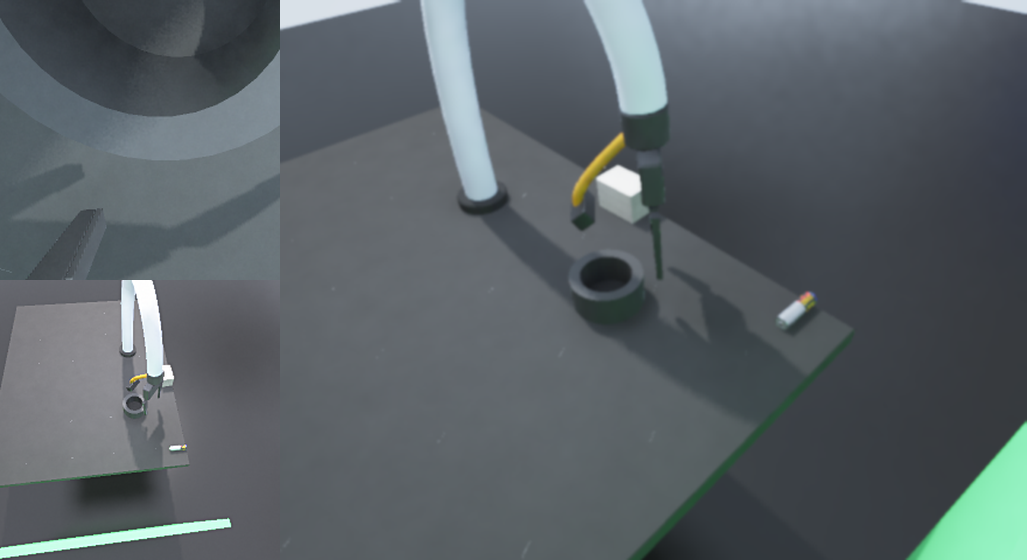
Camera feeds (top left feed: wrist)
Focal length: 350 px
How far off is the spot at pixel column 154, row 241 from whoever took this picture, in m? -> It's roughly 0.21 metres from the lens.
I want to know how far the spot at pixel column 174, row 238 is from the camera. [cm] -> Depth: 20 centimetres.
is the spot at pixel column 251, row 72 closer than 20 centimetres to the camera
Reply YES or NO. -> YES
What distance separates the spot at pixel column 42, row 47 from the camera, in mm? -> About 108 millimetres.
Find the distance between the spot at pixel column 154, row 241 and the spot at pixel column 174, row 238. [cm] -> Approximately 1 centimetre.
